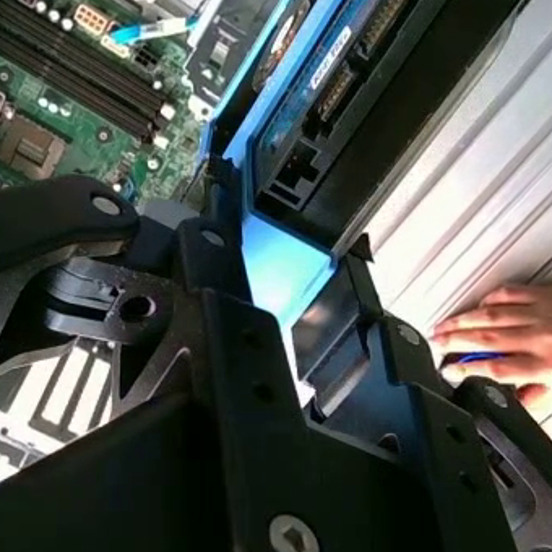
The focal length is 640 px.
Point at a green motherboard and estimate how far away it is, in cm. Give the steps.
Location: (150, 164)
Endpoints: (45, 130), (124, 1)
Apparent span = √((124 − 45)² + (130 − 1)²) = 151 px
Real span ≈ 10.4 cm
Depth = focal length × real span / apparent span = 640 × 10.4 / 151 = 44.1 cm
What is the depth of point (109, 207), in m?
0.112
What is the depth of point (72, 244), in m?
0.099
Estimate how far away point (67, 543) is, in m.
0.060
